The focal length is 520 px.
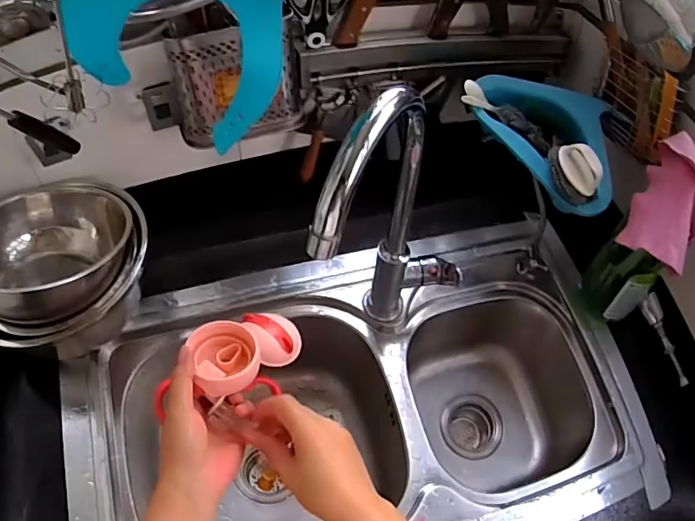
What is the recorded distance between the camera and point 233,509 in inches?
27.75

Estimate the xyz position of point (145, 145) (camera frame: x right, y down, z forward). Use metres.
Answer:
(-0.281, -0.173, 0.702)

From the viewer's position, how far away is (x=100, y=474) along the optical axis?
0.53 m

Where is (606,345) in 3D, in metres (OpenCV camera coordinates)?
(0.405, 0.106, 0.723)

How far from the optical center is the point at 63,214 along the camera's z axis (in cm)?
57.7

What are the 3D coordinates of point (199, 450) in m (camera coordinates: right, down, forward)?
(-0.113, 0.149, 0.377)

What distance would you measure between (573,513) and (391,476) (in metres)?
0.28

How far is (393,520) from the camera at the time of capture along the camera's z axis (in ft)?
1.17

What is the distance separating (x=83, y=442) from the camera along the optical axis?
556 millimetres

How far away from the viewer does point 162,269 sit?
72.3 centimetres

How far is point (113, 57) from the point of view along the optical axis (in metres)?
0.40

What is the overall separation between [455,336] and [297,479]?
1.659ft

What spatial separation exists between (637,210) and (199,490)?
604 mm

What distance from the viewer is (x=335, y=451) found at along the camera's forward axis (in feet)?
1.27

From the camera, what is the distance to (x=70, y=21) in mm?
330
